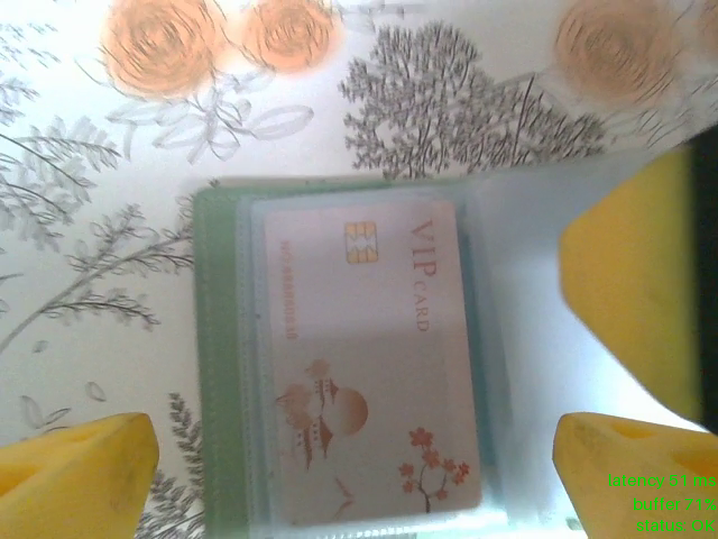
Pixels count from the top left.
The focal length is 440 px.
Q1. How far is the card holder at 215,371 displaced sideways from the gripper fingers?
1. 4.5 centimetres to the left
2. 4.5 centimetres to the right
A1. 1.

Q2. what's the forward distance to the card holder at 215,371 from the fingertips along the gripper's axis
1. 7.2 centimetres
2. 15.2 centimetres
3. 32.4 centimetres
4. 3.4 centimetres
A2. 4.

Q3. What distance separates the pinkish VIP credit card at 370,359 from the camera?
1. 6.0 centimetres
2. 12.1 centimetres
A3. 2.

